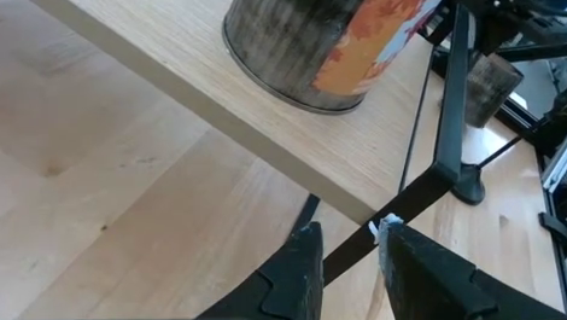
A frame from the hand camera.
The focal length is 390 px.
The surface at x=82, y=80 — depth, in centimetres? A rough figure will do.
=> About 31cm
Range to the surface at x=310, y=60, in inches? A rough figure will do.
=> About 6in
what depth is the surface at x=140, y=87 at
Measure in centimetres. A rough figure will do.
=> About 33cm
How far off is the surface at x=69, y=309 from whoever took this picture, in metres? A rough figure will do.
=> About 0.21m
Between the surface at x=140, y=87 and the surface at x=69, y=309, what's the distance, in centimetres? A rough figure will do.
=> About 18cm
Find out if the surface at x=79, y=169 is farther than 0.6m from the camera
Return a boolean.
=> False
